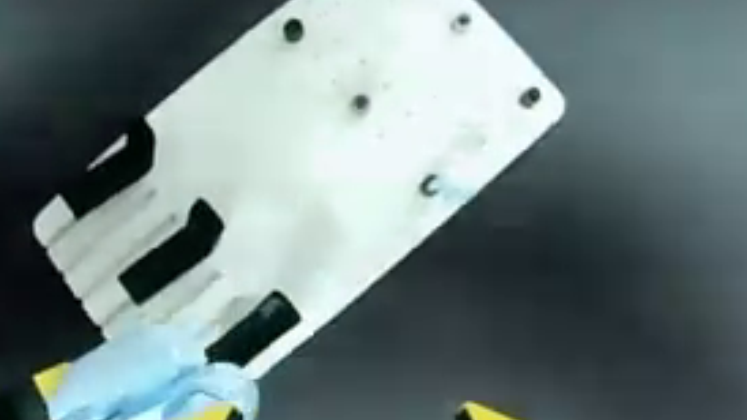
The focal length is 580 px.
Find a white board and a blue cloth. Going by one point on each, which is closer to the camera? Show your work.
White board: pixel (380, 96), depth: about 32.8 cm
Blue cloth: pixel (148, 377), depth: about 13.6 cm
Comparison: 13.6 < 32.8
Closer: blue cloth
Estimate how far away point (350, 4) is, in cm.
33.4
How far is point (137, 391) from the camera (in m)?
0.137
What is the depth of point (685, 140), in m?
0.340
